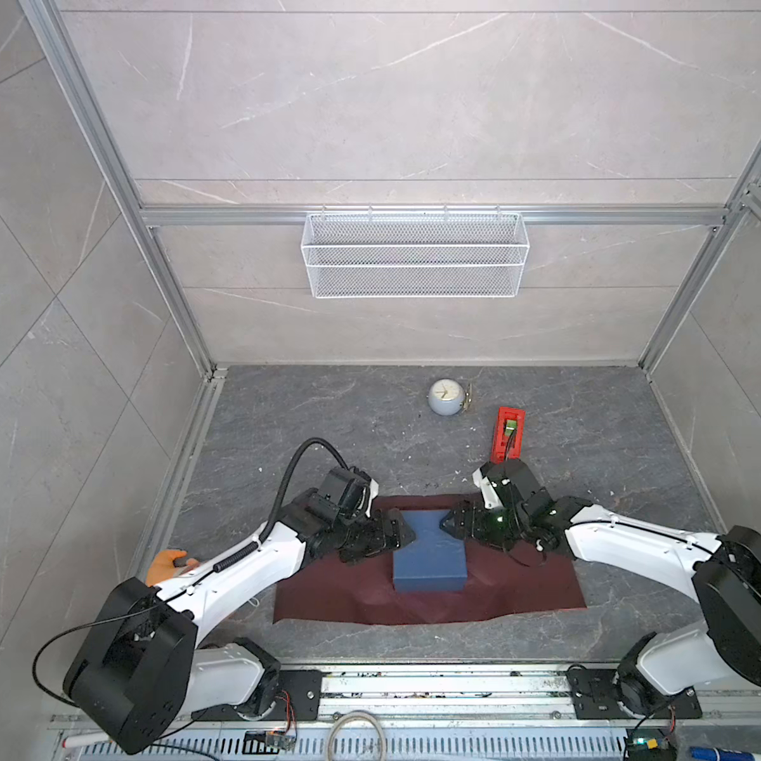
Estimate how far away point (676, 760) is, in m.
0.705
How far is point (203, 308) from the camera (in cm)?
112.5
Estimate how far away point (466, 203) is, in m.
0.928
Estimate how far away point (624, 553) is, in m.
0.558
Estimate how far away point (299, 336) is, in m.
1.189
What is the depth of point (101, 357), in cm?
84.2
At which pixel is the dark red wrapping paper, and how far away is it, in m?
(456, 504), 0.799 m
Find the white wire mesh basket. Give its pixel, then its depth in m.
(337, 262), 0.952 m
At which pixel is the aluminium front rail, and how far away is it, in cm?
(418, 713), 74.2 cm
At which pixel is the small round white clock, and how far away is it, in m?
(446, 396), 1.110 m
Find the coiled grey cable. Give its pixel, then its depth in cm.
(338, 717), 72.6 cm
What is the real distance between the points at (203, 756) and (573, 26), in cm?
125.3
